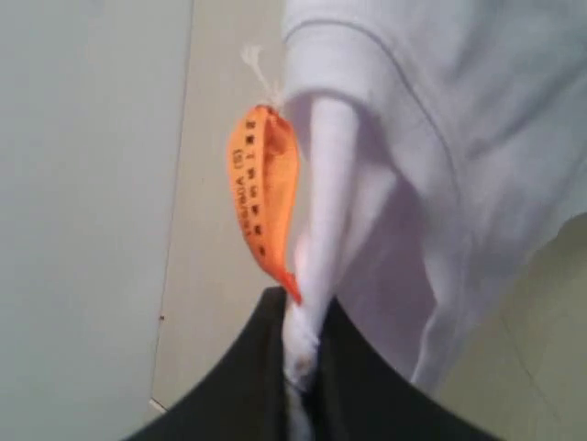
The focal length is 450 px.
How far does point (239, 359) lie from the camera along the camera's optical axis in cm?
8.2

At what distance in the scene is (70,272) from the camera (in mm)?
452

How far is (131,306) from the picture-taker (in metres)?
0.54

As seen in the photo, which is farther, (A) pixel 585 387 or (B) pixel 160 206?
(B) pixel 160 206

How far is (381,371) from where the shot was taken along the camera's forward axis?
0.248ft

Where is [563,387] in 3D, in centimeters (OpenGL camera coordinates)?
(20.4, -14.0, -34.2)

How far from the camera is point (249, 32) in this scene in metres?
0.50

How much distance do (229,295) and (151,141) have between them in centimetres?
20.5

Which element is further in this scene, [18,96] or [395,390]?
[18,96]

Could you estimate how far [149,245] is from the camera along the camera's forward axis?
533mm

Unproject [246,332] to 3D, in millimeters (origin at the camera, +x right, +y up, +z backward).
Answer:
(-9, -27, -92)

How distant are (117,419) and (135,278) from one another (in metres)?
0.19

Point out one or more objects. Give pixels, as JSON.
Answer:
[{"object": "white T-shirt", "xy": [431, 165]}, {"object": "orange neck tag", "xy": [267, 188]}]

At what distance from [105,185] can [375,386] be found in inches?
17.41

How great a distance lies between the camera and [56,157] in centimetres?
41.0

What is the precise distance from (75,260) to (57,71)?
0.598ft

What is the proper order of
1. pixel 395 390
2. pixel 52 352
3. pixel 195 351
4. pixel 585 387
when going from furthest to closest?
pixel 195 351 → pixel 52 352 → pixel 585 387 → pixel 395 390

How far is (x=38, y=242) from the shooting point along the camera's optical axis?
0.41 meters
